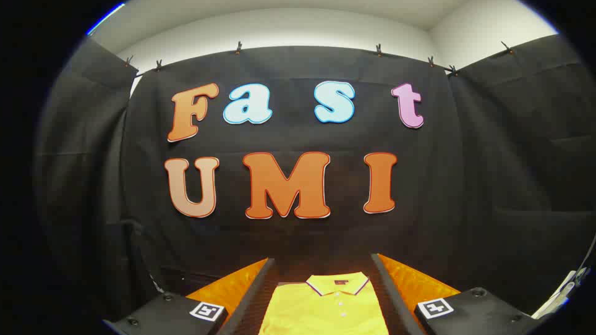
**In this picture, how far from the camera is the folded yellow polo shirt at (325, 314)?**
It's about 29.9 cm away.

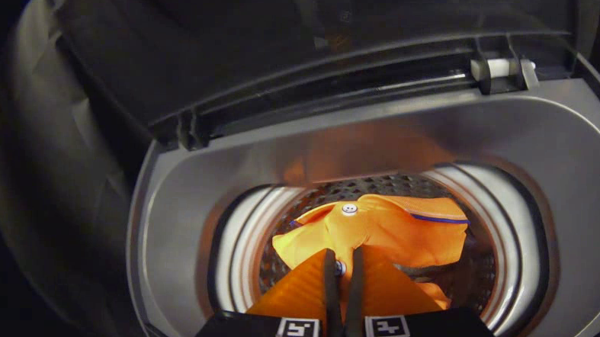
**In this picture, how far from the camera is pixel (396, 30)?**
It's about 10.6 cm away.

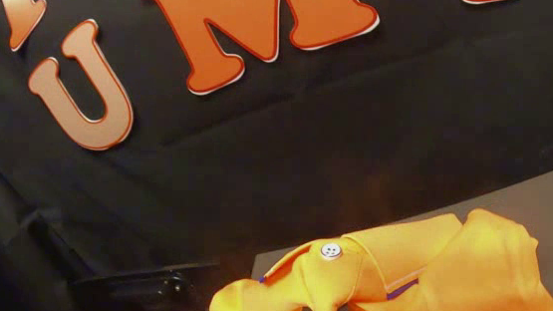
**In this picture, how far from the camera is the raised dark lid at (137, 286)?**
It's about 43.7 cm away.

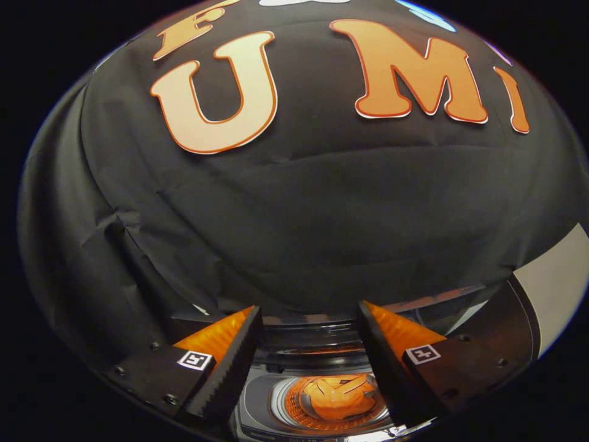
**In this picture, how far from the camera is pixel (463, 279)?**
It's about 54.5 cm away.

